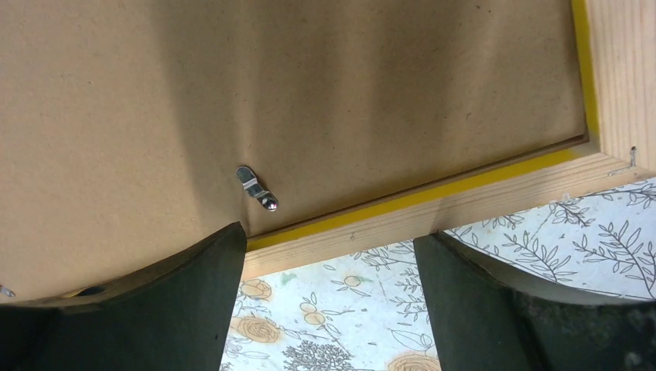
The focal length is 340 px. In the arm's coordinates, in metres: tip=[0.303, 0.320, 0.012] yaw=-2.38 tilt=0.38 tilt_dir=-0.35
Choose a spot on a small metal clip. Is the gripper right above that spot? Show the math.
Small metal clip: pixel (254, 188)
Going straight down, the gripper lands at: (329, 230)
Gap right in the image ≈ -0.032 m
Gap up in the image ≈ 0.019 m
Image right, in the arm's axes = (cos(yaw), sin(yaw)) = (cos(-2.38), sin(-2.38)) = (-0.724, -0.690)
Image up, in the arm's axes = (-sin(yaw), cos(yaw)) = (0.690, -0.724)
Move = gap right × image right + gap up × image up = -0.032 × (-0.724, -0.690) + 0.019 × (0.690, -0.724) = (0.036, 0.008) m
Target = tip + move = (0.303, 0.320) + (0.036, 0.008) = (0.339, 0.328) m
Distance to move = √(0.036² + 0.008²) = 0.037 m
Lined up (within 0.02 m)? 0.037 ≥ 0.02, so no
